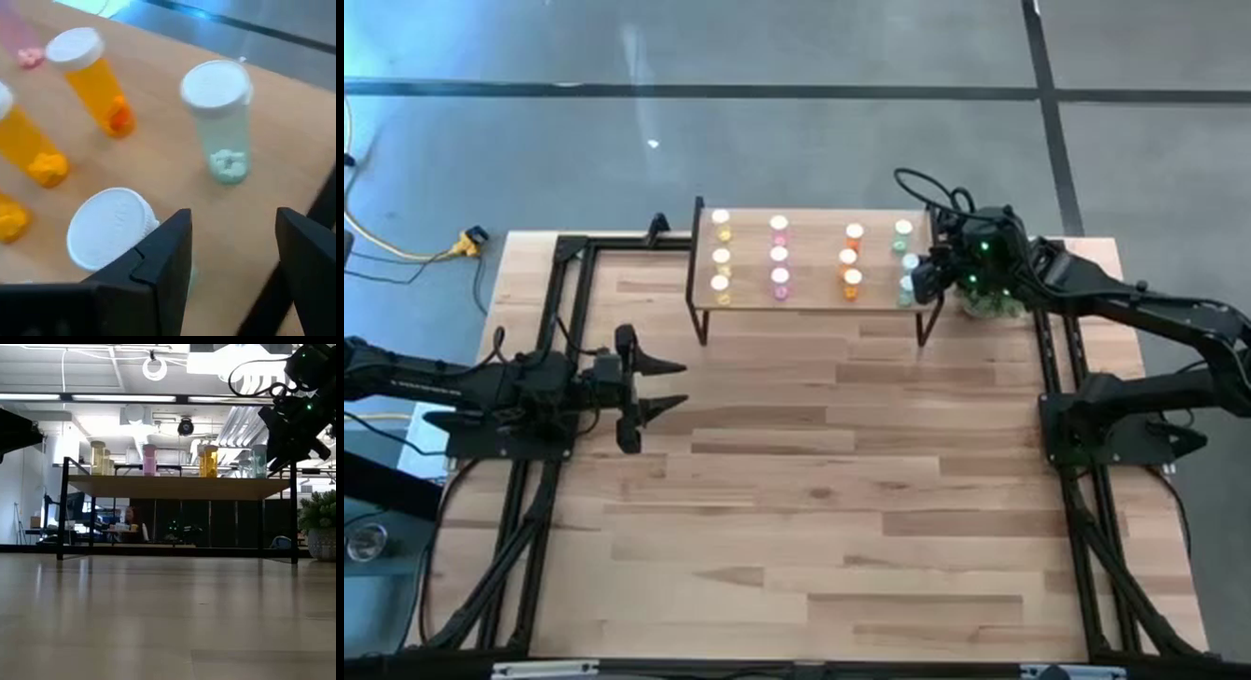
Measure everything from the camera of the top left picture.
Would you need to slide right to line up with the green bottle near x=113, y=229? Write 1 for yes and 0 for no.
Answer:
0
